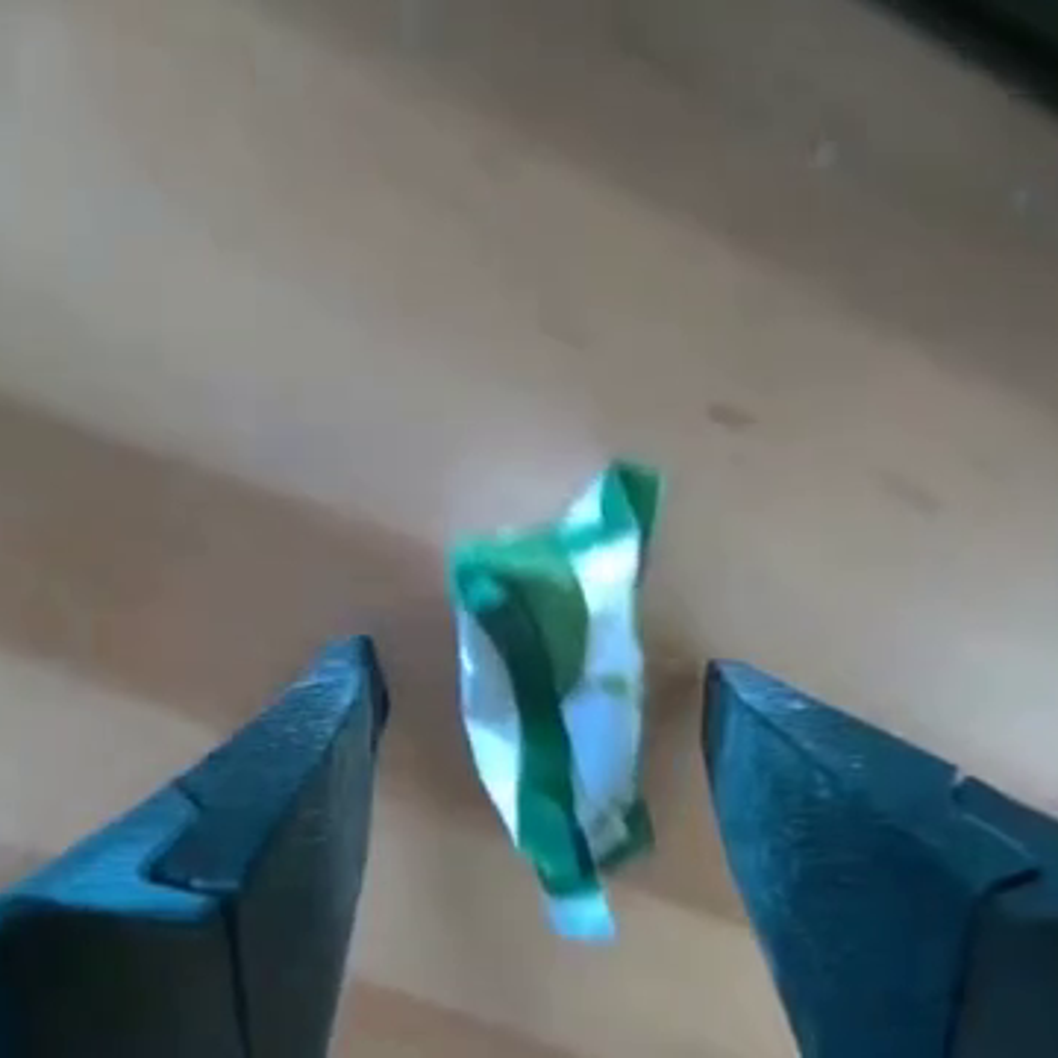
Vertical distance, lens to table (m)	0.09
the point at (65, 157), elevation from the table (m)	0.00
